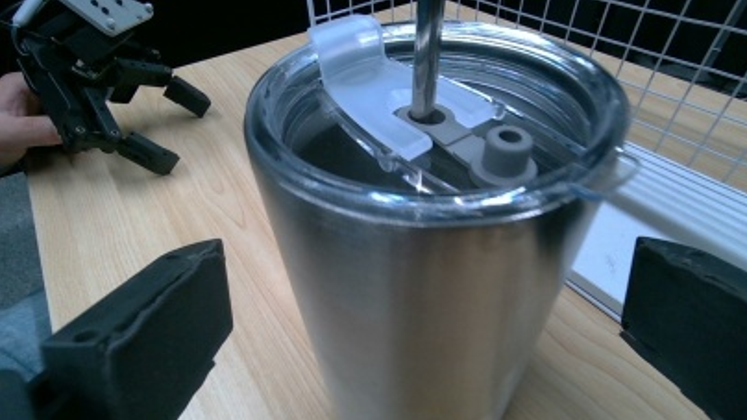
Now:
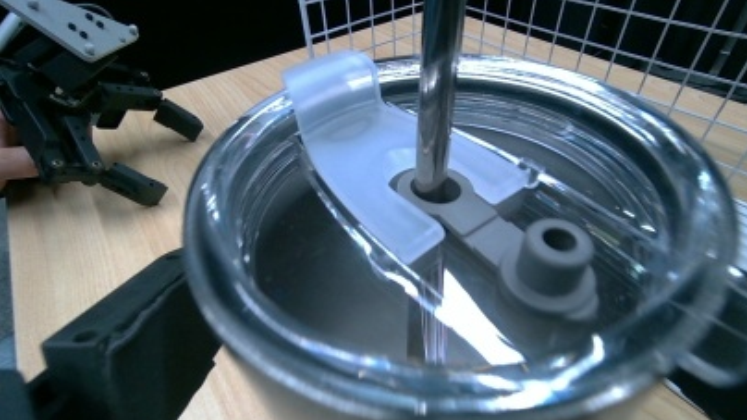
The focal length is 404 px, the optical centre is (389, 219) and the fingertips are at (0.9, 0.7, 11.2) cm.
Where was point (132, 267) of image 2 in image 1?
[149, 228]
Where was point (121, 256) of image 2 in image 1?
[137, 218]
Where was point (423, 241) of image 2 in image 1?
[417, 146]
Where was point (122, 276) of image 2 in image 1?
[140, 235]
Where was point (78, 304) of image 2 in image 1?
[101, 259]
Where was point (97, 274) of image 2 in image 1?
[116, 234]
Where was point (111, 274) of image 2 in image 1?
[130, 234]
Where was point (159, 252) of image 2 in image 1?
[173, 217]
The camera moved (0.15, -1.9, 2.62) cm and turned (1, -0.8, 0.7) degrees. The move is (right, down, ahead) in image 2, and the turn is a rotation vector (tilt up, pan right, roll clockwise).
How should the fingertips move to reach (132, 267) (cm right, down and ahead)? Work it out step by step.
Same point in image 1: (149, 228)
Lens distortion: small
With the camera's turn undone = (149, 228) rotated by (-1, 0.8, -0.7) degrees = (157, 238)
Shift in y = 238 - 267 = -29 px
Pixels from centre = 238 - 219 = 19 px
Depth = (focal length * move down - pixels from centre * move ahead) / shift = (404 * (-1.9) - 19 * 2.62) / (-29) = (-767.6 - 49.78) / (-29) = -817.38 / (-29) = 28.2 cm
Right of the camera: about -18.2 cm
Down from the camera: about 3.4 cm
Offset = (right, down, depth) - fingertips = (-18.2, 3.4, 28.2) - (0.9, 0.7, 11.2) = (-19.1, 2.7, 17.0) cm
Between the fingers? no
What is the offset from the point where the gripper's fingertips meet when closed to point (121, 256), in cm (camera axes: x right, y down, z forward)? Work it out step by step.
Same point in image 1: (137, 218)
Lens distortion: small
With the camera's turn undone = (137, 218) rotated by (-1, 0.8, -0.7) degrees = (145, 228)
Shift in y = 228 - 256 = -28 px
Pixels from centre = 228 - 219 = 9 px
Depth = (focal length * move down - pixels from centre * move ahead) / shift = (404 * (-1.9) - 9 * 2.62) / (-28) = (-767.6 - 23.58) / (-28) = -791.18 / (-28) = 28.3 cm
Right of the camera: about -19.0 cm
Down from the camera: about 2.6 cm
Offset = (right, down, depth) - fingertips = (-19.0, 2.6, 28.3) - (0.9, 0.7, 11.2) = (-19.9, 1.9, 17.1) cm
Between the fingers? no
